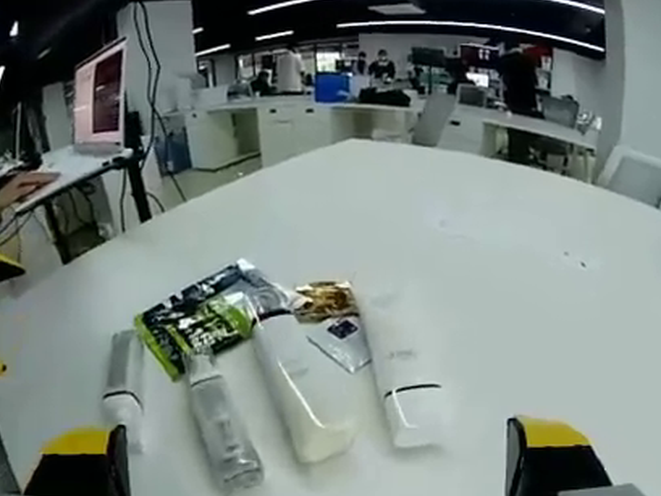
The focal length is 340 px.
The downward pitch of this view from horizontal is 29°.
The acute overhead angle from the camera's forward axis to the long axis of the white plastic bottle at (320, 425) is 21°.
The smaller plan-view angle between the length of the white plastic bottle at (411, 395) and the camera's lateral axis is 86°.
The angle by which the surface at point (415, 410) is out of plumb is 85°.
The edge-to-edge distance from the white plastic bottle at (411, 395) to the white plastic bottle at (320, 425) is 2.3 cm.
